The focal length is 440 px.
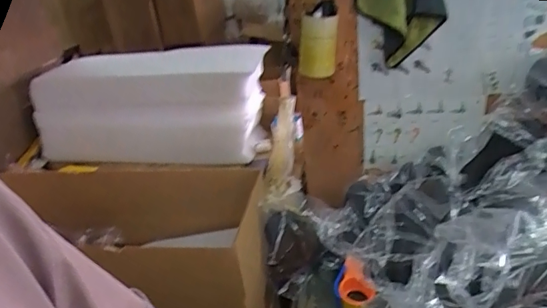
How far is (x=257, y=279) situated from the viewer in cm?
115.9

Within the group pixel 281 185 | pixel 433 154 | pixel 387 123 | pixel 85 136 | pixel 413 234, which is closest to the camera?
pixel 413 234

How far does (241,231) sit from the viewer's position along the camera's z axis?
1155mm

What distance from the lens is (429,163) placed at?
1066mm

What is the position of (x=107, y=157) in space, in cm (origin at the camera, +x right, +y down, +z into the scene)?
(-54.0, 1.0, 143.6)

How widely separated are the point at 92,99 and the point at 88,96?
17mm

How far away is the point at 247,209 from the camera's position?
113.9cm

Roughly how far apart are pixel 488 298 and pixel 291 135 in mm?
1013

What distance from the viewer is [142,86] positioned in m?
1.461

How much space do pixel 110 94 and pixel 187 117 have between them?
0.303 meters

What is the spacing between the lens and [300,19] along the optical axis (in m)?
1.027

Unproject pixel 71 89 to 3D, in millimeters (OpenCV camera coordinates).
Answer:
(-680, -219, 1486)

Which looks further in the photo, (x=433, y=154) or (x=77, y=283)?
(x=433, y=154)

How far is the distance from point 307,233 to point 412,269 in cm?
32.1

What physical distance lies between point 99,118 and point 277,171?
2.037ft

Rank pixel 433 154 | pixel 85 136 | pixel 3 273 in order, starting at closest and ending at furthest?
1. pixel 3 273
2. pixel 433 154
3. pixel 85 136

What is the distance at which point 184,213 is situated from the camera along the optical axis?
4.347 feet

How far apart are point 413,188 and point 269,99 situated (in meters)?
0.671

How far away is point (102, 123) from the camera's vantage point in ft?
4.764

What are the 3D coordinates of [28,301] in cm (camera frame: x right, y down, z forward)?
(-13.5, 8.1, 24.2)

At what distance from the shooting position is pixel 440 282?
2.641 feet

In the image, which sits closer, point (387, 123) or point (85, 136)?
point (387, 123)
